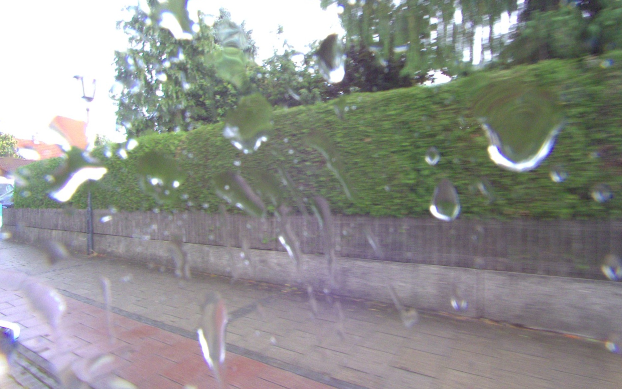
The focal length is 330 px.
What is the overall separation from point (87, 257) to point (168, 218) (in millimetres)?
2839

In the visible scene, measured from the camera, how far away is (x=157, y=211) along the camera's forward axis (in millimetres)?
6599

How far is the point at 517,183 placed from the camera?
3.28m

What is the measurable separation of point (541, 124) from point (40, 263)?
9026mm

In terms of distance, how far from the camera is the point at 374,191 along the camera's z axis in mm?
4070

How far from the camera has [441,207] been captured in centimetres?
364

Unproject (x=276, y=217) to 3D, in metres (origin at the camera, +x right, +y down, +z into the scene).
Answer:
(-0.52, 0.34, 4.96)

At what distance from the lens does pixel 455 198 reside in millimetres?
4228

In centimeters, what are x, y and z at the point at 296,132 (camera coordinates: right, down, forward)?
(-20, -83, 461)

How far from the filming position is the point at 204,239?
5.82 m

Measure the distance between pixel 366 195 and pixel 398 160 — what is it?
0.56m

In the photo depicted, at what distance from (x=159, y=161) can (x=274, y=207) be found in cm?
302

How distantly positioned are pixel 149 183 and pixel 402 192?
5.07 metres

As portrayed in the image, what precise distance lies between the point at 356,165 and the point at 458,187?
1.24 metres

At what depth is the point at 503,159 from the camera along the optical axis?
130 inches

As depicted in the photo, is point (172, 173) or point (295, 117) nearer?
point (295, 117)

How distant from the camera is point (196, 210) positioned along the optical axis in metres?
5.93

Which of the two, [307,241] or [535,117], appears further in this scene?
[307,241]

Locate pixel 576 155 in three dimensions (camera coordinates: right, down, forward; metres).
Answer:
(2.44, -0.34, 3.03)

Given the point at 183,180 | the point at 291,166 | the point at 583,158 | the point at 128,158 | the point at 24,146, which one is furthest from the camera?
the point at 24,146

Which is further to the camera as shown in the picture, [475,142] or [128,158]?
[128,158]

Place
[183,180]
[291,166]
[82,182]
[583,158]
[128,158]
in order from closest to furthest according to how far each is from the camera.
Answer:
1. [583,158]
2. [291,166]
3. [183,180]
4. [128,158]
5. [82,182]

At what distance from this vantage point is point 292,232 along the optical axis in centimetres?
480
